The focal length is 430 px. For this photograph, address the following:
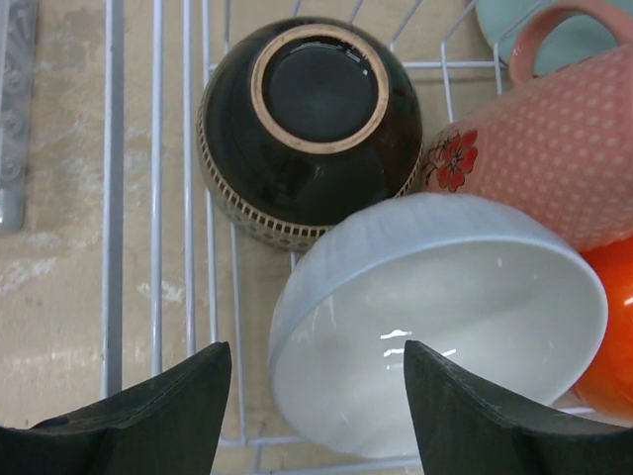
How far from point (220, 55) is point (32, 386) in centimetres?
21.0

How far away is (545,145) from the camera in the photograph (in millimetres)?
148

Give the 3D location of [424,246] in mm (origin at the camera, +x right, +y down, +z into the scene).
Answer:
(30, 3, 118)

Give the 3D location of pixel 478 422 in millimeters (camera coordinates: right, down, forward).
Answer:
(30, 35, 79)

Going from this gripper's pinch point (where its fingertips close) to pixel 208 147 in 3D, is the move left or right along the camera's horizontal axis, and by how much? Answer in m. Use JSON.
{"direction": "left", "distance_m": 0.045}

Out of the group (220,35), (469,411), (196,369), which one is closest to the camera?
(469,411)

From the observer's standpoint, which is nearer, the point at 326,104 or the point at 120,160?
the point at 326,104

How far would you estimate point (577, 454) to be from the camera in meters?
0.050

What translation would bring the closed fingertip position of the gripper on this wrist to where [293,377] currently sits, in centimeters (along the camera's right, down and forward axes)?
(-0.7, 1.1, 0.4)

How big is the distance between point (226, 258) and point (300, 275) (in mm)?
105

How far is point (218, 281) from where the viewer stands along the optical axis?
0.775ft

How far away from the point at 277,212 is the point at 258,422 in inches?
4.70

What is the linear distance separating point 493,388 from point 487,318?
0.247 ft

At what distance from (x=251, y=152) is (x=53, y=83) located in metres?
0.162

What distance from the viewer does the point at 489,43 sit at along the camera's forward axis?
0.826 feet

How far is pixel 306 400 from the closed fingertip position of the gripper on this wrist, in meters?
0.026

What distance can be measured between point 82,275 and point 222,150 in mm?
119

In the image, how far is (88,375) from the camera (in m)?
0.224

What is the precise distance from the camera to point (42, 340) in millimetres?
225

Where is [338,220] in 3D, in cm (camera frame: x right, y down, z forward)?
(0.9, -0.7, 18.0)

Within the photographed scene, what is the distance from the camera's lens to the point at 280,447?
22.5 centimetres

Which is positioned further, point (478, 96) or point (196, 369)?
point (478, 96)

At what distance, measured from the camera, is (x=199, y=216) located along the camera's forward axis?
24.2 centimetres

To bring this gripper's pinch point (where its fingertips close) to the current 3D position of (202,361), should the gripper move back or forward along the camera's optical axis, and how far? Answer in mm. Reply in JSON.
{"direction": "back", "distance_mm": 31}

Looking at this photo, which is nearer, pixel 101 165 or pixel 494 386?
pixel 494 386

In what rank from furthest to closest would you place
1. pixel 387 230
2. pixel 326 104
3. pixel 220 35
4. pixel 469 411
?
pixel 220 35
pixel 326 104
pixel 387 230
pixel 469 411

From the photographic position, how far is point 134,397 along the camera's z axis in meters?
0.088
